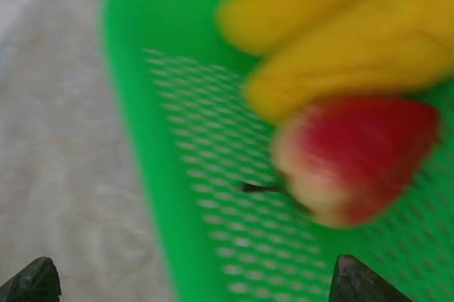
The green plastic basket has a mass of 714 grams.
Query: How far forward until the jaws are level with the red-pink fruit at (355, 158) in mm?
Result: 93
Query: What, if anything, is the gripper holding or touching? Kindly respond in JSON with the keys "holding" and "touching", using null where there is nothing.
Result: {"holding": null, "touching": null}
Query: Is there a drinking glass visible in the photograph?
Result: No, there is not.
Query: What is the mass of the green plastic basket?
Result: The mass of the green plastic basket is 714 grams.
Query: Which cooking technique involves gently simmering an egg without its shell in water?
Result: Poaching.
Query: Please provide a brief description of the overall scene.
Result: The slightly blurred photograph shows a bright green perforated plastic basket resting on a grey, mottled surface. Inside the basket are a red and pale yellow fruit with a dark stem and some elongated yellow items. Two dark gripper tips appear along the lower edge of the view.
Query: Tell me which way, left or right, the TCP should go for the red-pink fruit at (355, 158).
Result: right
